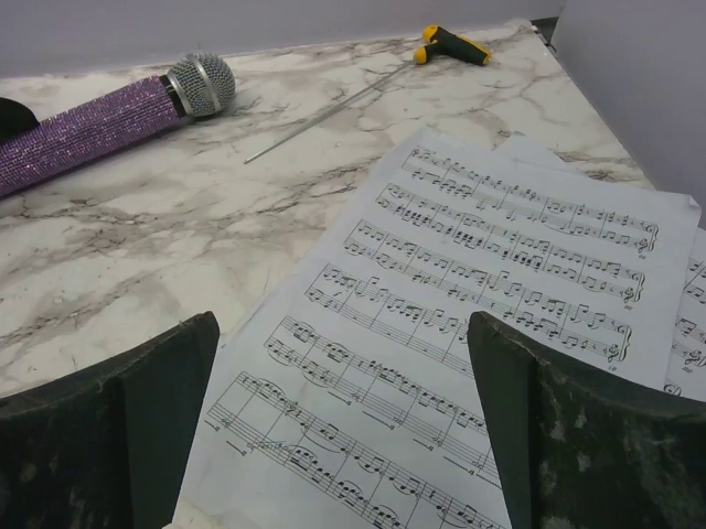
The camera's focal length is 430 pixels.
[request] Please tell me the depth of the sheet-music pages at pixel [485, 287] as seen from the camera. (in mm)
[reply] 265
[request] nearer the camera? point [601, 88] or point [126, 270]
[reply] point [126, 270]
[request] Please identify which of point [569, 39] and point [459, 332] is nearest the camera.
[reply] point [459, 332]
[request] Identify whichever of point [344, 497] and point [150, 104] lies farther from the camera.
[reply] point [150, 104]
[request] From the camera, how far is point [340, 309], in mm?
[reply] 261
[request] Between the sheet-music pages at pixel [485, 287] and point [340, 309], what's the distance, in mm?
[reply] 90
